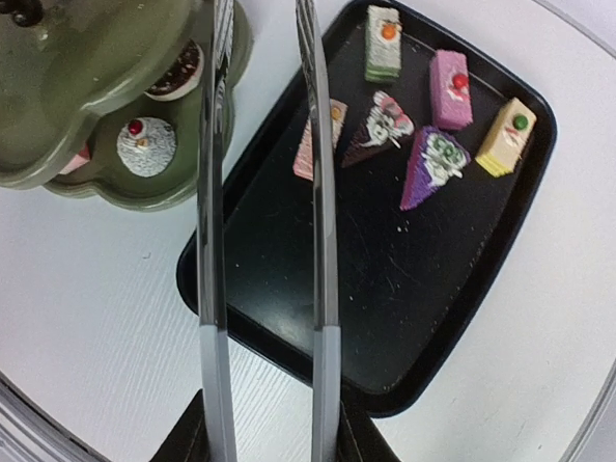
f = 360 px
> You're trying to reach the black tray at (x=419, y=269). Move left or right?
right
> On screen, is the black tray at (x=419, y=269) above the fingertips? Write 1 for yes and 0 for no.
1
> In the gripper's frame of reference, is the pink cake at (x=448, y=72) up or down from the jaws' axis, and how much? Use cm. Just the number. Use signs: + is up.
9
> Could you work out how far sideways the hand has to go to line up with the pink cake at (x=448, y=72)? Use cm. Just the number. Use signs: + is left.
-15
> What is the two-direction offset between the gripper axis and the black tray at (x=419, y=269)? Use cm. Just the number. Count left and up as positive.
-13, -8
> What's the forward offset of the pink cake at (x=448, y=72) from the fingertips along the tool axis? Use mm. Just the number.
235
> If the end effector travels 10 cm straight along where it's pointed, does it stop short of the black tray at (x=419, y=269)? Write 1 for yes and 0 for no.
1
